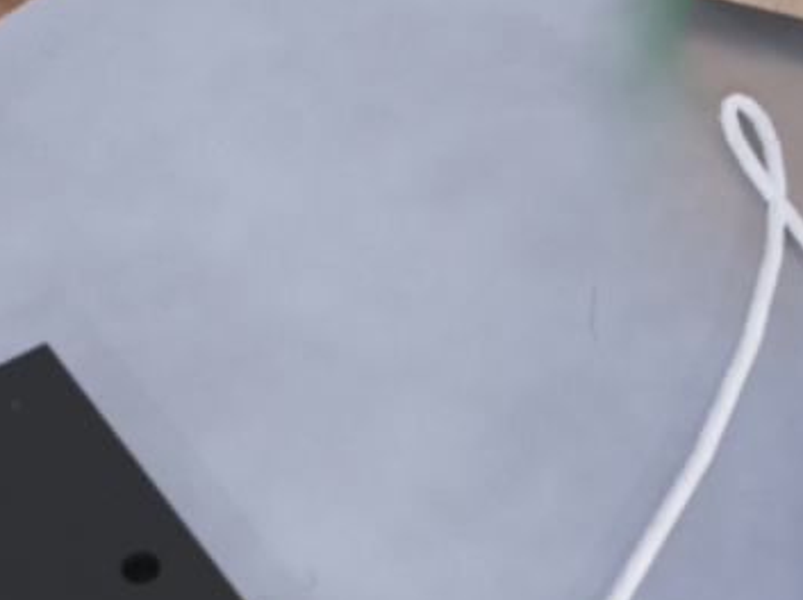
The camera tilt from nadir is 41°.
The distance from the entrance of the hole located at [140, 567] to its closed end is 5 mm.
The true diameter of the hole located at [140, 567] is 8 mm.
